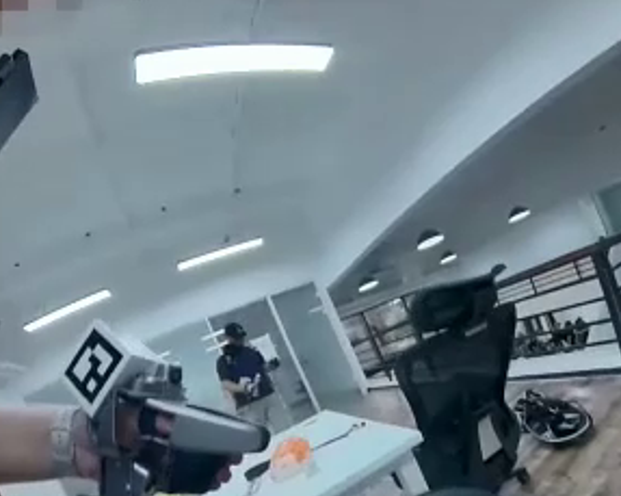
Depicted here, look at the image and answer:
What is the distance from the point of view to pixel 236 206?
552.6cm

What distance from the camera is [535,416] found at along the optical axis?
142.7 centimetres

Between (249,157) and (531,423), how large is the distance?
13.707ft

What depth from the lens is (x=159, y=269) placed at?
17.081 feet

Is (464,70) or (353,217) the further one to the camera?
(353,217)

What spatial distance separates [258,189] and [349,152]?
1460mm

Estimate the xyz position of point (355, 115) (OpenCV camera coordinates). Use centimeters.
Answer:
(49.8, -162.4, 408.0)

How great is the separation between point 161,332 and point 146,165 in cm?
246.9

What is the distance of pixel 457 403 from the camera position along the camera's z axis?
91.2 cm

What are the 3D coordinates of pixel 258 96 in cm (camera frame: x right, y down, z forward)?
(-55.8, -155.0, 348.8)

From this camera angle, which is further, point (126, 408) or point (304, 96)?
point (304, 96)

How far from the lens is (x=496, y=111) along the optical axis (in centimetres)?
247.1

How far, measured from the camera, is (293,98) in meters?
3.65

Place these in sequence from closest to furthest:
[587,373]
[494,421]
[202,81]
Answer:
[494,421] → [587,373] → [202,81]

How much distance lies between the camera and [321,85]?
11.680 ft

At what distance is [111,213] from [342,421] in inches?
164.19

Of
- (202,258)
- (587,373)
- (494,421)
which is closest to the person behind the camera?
(494,421)

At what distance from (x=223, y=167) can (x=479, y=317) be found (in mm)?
4041

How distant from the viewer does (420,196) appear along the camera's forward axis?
3491mm

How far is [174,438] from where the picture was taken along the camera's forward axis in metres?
0.23

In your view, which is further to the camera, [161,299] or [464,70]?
[161,299]

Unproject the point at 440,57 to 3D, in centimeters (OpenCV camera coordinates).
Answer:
(112.3, -190.6, 298.0)

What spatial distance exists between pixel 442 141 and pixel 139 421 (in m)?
3.42
